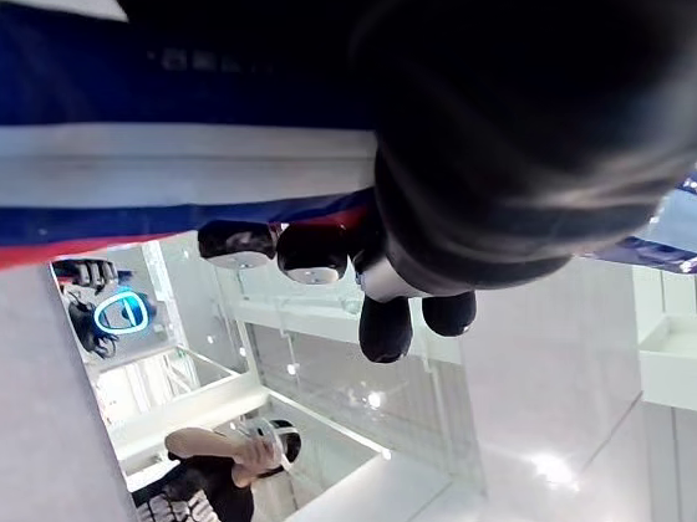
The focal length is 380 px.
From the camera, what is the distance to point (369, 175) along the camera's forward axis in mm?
71

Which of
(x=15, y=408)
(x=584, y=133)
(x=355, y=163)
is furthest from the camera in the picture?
(x=15, y=408)

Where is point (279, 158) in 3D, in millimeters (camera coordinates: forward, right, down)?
(62, -11, -16)

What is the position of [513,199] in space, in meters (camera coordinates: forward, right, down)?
(0.056, 0.025, -0.009)

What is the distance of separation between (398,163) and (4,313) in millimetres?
437

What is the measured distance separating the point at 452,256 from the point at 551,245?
17 mm

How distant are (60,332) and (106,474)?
150mm

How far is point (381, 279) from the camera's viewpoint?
0.105 meters

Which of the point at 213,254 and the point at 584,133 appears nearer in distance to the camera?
the point at 584,133

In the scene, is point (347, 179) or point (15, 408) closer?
point (347, 179)

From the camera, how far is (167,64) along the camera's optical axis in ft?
0.167

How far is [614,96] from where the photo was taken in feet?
0.148

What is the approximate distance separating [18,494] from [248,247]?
16.76 inches

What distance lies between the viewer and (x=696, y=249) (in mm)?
124

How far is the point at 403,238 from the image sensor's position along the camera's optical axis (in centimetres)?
7.2

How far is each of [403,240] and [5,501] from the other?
0.471m

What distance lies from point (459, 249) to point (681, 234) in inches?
4.46

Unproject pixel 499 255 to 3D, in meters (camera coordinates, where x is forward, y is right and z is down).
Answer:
(0.065, 0.027, -0.001)

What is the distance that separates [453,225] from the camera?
6.2 centimetres

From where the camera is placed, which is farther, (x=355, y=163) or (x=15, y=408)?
(x=15, y=408)

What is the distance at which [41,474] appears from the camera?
361mm

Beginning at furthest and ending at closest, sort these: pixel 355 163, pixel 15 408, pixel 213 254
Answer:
pixel 15 408, pixel 213 254, pixel 355 163

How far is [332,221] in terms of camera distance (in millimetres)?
105
